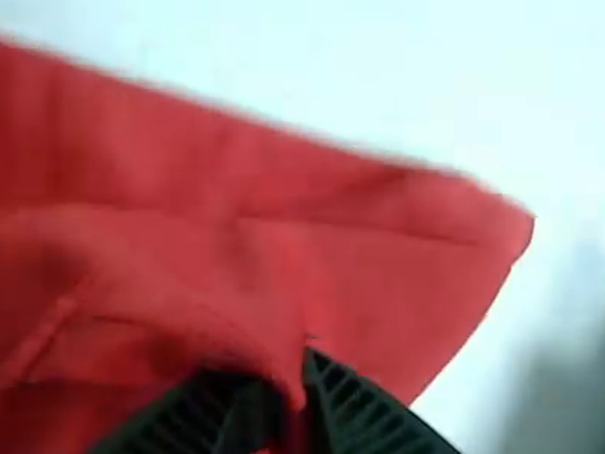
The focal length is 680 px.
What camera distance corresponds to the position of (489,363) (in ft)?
0.670

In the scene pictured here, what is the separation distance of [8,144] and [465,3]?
15.7 cm

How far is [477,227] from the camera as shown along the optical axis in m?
0.194

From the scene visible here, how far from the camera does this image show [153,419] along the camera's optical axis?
10.9cm

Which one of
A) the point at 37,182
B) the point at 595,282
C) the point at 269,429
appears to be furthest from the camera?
the point at 595,282

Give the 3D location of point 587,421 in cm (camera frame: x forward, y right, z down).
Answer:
(20.4, 8.7, 6.0)

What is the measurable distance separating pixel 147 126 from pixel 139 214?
0.027 m

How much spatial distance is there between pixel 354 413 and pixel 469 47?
16.2cm

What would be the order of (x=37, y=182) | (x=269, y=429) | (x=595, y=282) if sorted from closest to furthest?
1. (x=269, y=429)
2. (x=37, y=182)
3. (x=595, y=282)

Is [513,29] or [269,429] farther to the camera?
[513,29]

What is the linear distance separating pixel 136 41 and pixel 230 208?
0.222ft

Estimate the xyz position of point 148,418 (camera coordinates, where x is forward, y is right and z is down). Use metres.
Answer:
(0.110, -0.025, 0.031)

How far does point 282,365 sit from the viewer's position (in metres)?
0.130

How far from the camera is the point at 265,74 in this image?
221 mm

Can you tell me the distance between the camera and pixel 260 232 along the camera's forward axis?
0.181 m

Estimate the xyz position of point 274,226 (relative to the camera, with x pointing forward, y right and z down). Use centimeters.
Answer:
(18.4, -0.8, 0.0)

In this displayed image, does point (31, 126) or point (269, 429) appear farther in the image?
point (31, 126)

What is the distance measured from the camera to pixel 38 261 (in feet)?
0.516

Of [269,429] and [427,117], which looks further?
[427,117]

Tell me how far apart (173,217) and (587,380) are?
5.33 inches

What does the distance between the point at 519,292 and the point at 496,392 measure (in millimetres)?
33

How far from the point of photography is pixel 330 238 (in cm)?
18.6

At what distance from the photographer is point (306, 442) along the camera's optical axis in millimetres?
125
